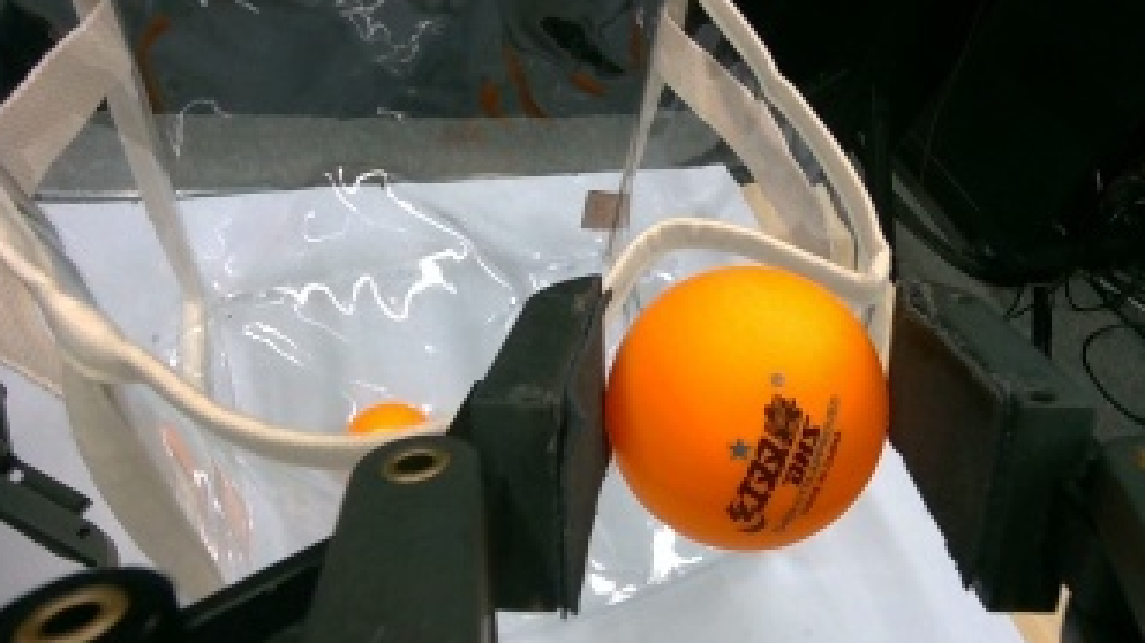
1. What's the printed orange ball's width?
0.031 meters wide.
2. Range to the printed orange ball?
It's 0.076 meters away.
